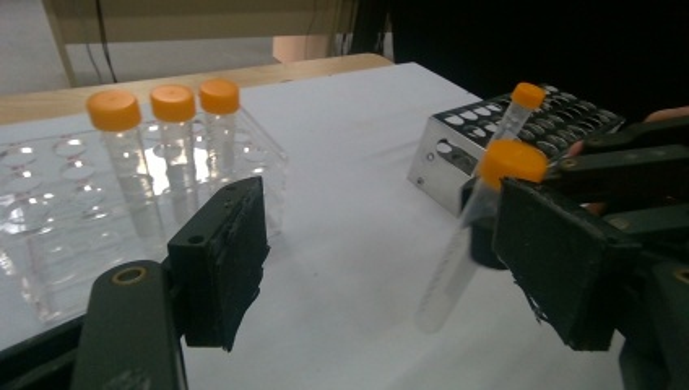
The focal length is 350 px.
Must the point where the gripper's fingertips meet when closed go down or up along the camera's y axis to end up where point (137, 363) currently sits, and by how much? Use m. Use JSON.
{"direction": "down", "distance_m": 0.020}

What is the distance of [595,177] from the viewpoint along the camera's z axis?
147 millimetres

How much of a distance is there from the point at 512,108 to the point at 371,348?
0.20 metres

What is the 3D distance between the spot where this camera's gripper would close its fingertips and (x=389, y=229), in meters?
0.20

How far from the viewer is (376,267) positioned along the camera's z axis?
0.27 meters

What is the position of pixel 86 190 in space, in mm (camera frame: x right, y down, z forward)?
(-135, -2, 183)

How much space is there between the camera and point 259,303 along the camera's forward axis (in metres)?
0.23

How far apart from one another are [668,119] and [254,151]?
21.9 centimetres

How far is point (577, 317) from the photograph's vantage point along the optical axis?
70 millimetres

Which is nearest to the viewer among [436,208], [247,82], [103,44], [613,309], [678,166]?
[613,309]

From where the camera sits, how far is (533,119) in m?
0.36

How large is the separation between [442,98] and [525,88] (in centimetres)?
29.6

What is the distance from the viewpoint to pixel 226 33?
1.53m

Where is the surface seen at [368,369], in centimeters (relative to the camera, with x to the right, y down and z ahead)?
(1.4, 10.5, 21.1)

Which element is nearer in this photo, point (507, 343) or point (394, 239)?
point (507, 343)

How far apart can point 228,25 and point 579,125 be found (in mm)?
1513

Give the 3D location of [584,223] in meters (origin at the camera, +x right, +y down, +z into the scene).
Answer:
(0.048, 0.006, 0.069)

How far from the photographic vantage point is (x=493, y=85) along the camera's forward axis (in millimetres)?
1147

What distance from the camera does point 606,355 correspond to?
0.25m

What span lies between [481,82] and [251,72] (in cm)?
90.5

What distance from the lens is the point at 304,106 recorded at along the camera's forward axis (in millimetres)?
447

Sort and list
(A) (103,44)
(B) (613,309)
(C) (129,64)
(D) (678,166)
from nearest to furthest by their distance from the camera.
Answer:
(B) (613,309)
(D) (678,166)
(A) (103,44)
(C) (129,64)

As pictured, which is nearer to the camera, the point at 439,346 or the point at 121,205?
the point at 121,205

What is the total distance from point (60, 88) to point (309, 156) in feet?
6.04

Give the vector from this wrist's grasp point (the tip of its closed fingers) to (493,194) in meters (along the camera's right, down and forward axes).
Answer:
(0.045, -0.002, 0.017)

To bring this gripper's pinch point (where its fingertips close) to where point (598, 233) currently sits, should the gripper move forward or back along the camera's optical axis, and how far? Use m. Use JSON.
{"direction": "back", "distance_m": 0.046}

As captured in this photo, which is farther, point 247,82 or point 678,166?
point 247,82
